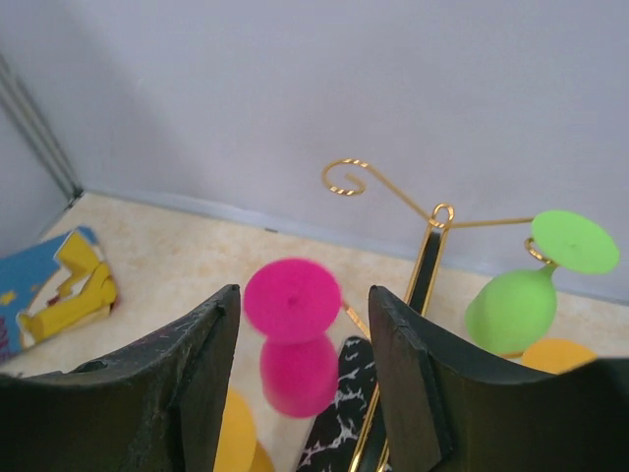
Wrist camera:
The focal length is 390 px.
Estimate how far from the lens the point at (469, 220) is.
about 0.61 m
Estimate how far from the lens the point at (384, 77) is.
about 0.48 m
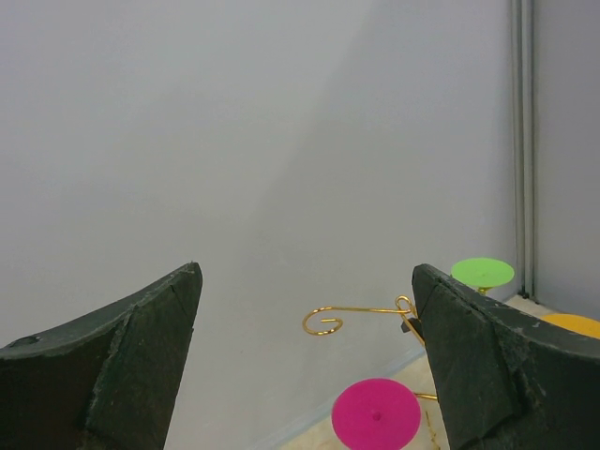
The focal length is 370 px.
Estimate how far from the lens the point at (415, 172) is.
about 0.65 m
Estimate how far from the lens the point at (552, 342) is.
about 0.07 m
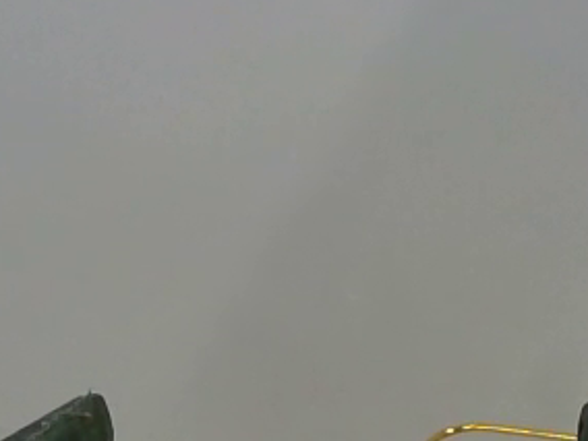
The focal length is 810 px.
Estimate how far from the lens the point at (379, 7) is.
about 0.47 m
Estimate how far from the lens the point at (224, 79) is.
about 0.44 m
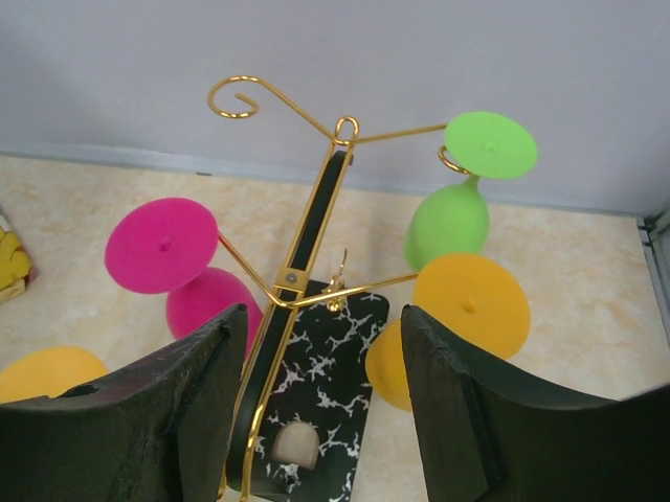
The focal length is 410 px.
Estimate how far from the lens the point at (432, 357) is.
about 0.10 m
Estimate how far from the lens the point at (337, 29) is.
about 0.47 m
